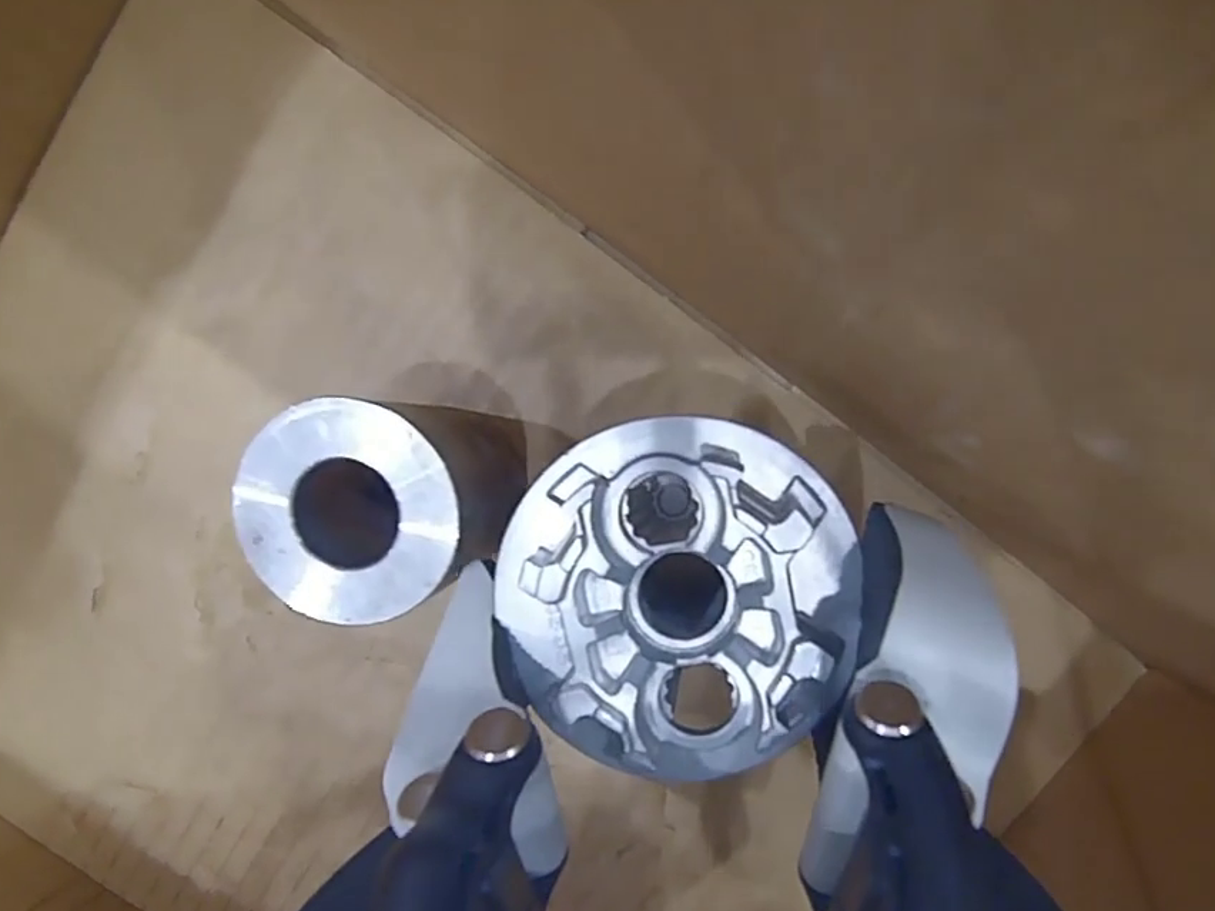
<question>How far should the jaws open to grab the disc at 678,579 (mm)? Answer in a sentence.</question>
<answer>To fit around the disc at 678,579, the fingers should spread 54 millimeters.</answer>
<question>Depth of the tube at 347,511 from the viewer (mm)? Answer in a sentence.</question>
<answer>The distance between the lens and the tube at 347,511 is 123 millimeters.</answer>
